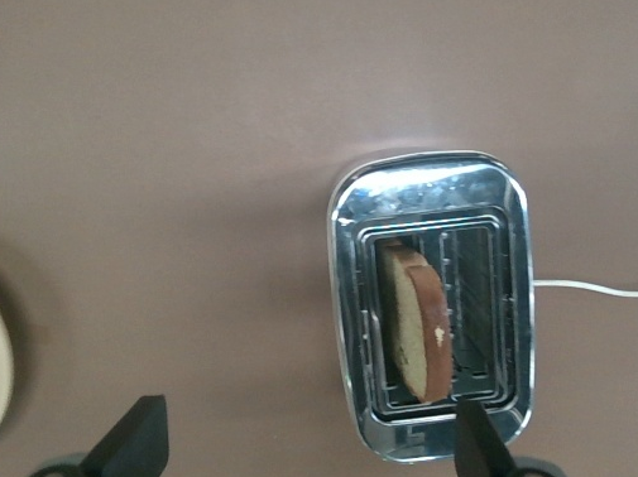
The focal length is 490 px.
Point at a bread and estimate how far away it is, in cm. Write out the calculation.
Pixel: (417, 321)
Opposite edges: (409, 247), (423, 402)
Apparent size = sqrt((423 - 409)^2 + (402 - 247)^2) = 156 px
Real size: about 11.2 cm
Distance from the camera = focal length * real size / apparent size = 490 * 11.2 / 156 = 35.2 cm
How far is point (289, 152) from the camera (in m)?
0.531
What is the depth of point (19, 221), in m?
0.538
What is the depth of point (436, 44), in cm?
51.5
